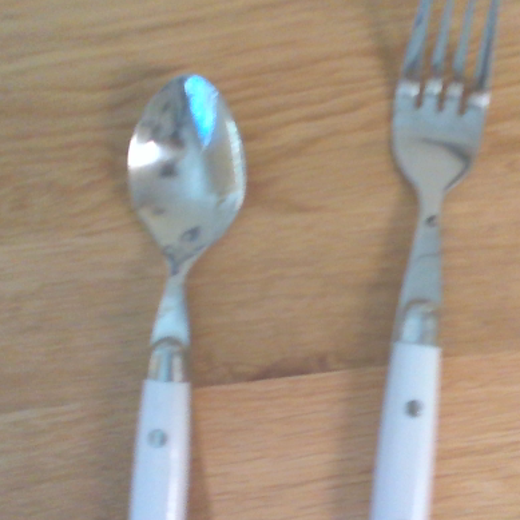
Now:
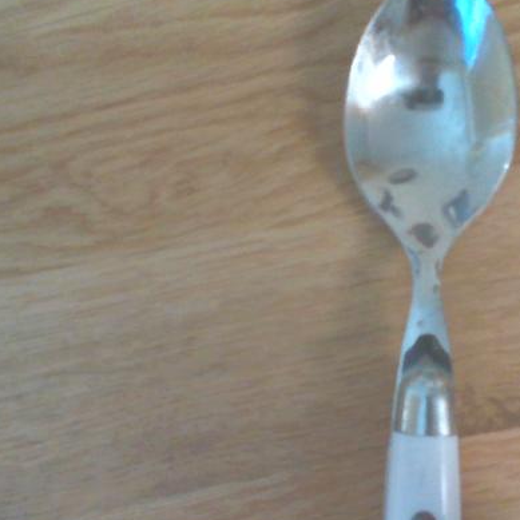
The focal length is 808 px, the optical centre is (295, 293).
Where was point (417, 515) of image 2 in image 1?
[152, 432]
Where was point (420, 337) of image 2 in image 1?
[168, 317]
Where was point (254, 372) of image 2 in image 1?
[61, 334]
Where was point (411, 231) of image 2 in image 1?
[170, 247]
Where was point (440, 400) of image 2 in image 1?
[177, 358]
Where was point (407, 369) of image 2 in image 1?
[156, 337]
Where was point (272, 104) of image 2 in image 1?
[87, 151]
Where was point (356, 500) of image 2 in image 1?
[125, 425]
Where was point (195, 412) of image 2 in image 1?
[18, 359]
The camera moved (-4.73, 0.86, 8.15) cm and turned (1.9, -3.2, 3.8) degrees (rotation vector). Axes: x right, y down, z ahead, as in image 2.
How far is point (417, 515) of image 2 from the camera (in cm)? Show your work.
In image 1: (152, 432)
Lens distortion: small
Corrected for the turn = (152, 432) rotated by (-1.9, 3.2, -3.8) degrees = (208, 466)
Disparity in x = 208 - 417 = -209 px
Pixels from centre = 208 - 295 = -87 px
Depth = (focal length × move right - pixels from centre × move ahead) / disparity = (808 × (-4.73) - (-87) × 8.15) / (-209) = (-3821.84 - (-709.05)) / (-209) = -3112.79 / (-209) = 14.9 cm
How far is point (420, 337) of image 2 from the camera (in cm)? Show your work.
In image 1: (168, 317)
Lens distortion: small
Corrected for the turn = (168, 317) rotated by (-1.9, 3.2, -3.8) degrees = (216, 350)
Disparity in x = 216 - 420 = -204 px
Pixels from centre = 216 - 295 = -79 px
Depth = (focal length × move right - pixels from centre × move ahead) / disparity = (808 × (-4.73) - (-79) × 8.15) / (-204) = (-3821.84 - (-643.85)) / (-204) = -3177.99 / (-204) = 15.6 cm
